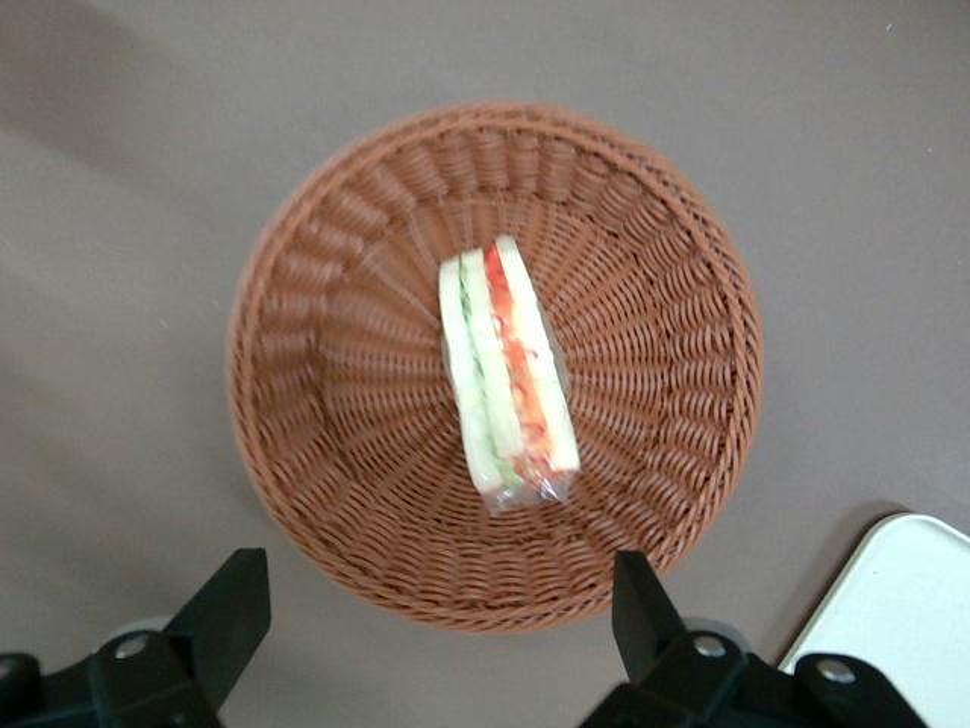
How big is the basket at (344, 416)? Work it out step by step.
Actual size ~ 28.9 cm
Edges: (229, 367), (761, 367)
Apparent size = 761 - 229 = 532 px
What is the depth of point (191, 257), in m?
0.365
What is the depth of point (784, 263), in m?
0.371
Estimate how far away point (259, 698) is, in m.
0.396
